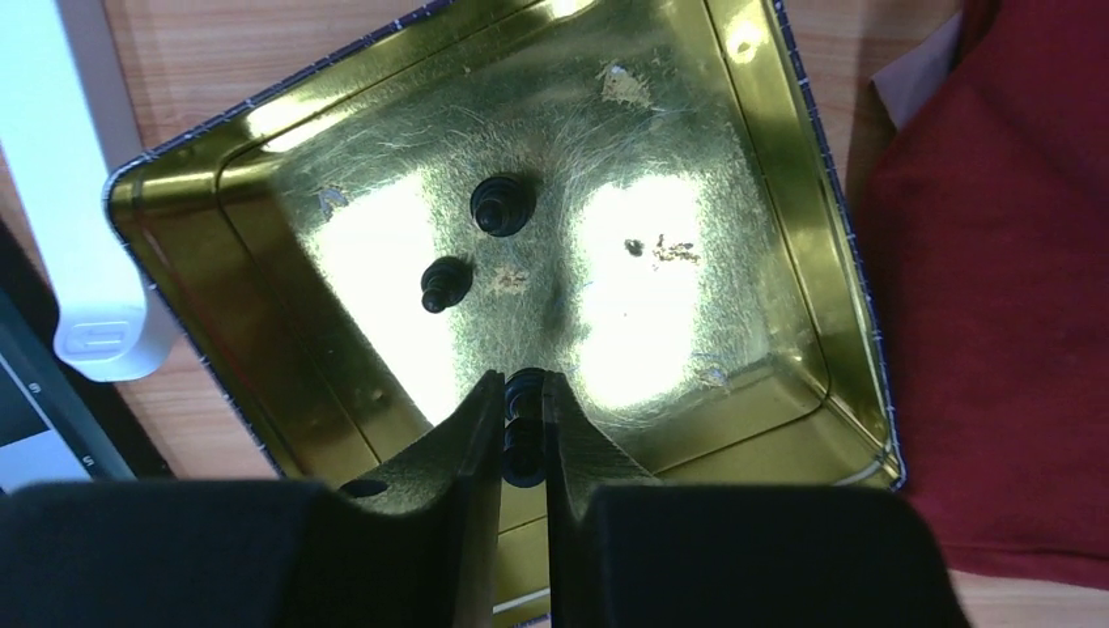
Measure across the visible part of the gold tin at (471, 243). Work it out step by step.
Physical size ≈ 18.5 cm
Opposite edges: (127, 243), (852, 243)
Apparent size = 852 − 127 = 725 px
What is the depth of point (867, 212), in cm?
18.0
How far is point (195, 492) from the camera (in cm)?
3.4
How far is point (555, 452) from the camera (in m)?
0.09
